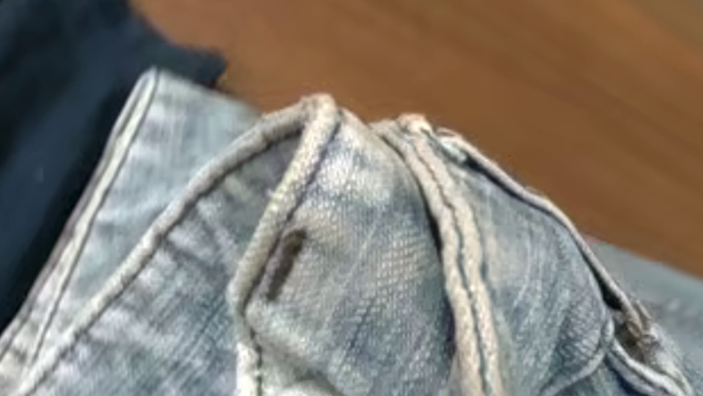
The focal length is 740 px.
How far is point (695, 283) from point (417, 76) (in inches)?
5.81

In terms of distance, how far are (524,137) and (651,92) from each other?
88 mm

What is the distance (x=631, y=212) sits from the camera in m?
0.309

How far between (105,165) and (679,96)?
0.271m

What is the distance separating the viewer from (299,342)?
93mm

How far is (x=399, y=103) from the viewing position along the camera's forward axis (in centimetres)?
29.1

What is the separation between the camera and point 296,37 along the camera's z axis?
0.944ft

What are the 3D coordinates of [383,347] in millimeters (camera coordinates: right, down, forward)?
(4, 19, 94)

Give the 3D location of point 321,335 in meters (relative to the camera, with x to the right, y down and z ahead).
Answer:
(-0.003, 0.017, 0.093)

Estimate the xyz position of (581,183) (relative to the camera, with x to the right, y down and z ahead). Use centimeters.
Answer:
(9.8, -0.6, 30.6)

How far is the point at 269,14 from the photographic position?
28.8 centimetres

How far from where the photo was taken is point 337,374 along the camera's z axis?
0.094 meters

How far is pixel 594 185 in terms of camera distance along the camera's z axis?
0.308m

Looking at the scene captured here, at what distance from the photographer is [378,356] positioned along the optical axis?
0.308 feet

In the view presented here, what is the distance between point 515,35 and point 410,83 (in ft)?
0.219

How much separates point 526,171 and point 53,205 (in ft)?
0.570

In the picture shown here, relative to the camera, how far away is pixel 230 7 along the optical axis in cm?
28.4
